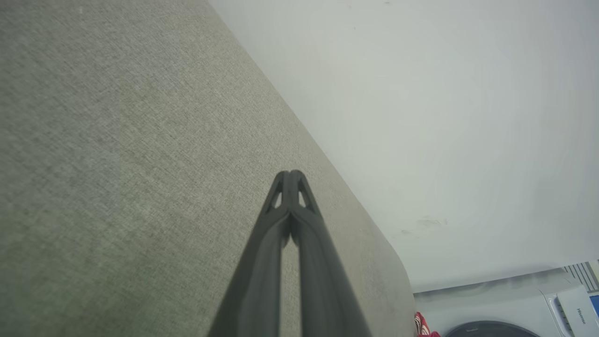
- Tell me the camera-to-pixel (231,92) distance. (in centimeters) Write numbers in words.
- twenty-nine centimetres
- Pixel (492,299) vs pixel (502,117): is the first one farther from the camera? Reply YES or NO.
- YES
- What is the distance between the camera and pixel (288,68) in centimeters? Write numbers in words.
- fifty-eight centimetres
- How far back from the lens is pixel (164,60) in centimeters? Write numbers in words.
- twenty-two centimetres
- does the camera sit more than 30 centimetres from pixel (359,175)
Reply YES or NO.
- YES
